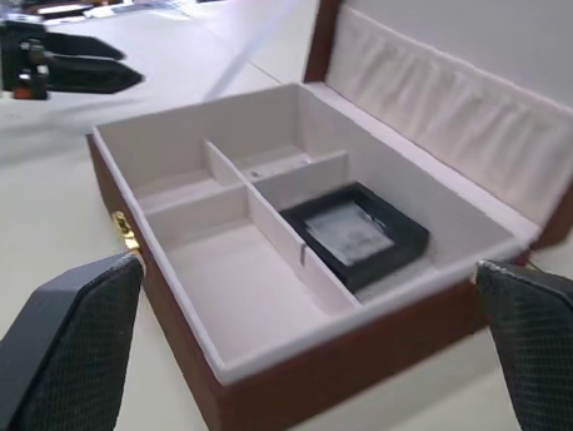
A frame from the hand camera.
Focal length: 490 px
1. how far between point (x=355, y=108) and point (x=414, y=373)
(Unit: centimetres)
19.9cm.
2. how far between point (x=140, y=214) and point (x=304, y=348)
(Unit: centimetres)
11.1cm.
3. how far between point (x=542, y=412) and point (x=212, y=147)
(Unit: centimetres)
30.4cm.
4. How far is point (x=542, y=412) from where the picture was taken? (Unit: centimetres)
7.9cm.
